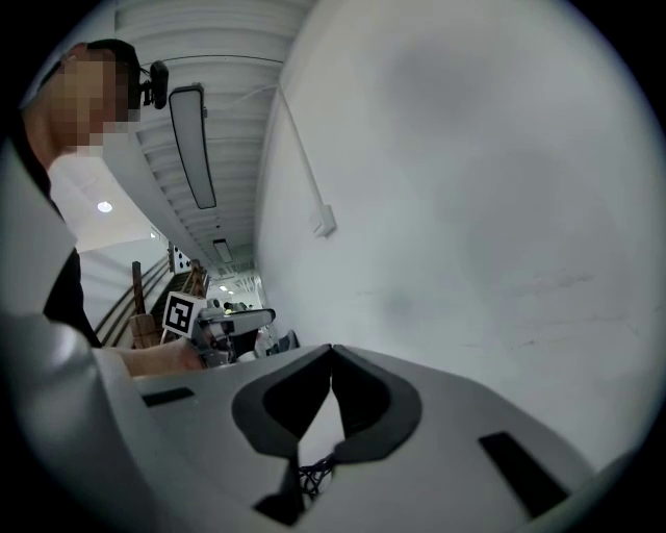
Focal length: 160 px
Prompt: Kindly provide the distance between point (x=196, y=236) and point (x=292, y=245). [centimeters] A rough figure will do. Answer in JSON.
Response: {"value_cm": 258}

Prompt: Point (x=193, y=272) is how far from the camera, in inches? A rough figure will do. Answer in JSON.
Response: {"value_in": 92}

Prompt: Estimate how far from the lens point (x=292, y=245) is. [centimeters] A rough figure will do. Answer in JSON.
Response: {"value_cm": 90}

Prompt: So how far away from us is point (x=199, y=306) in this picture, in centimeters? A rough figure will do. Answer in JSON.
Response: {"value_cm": 21}

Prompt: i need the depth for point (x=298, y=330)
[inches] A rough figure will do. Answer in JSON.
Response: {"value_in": 50}

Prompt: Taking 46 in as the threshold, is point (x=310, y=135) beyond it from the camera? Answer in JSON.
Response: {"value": false}

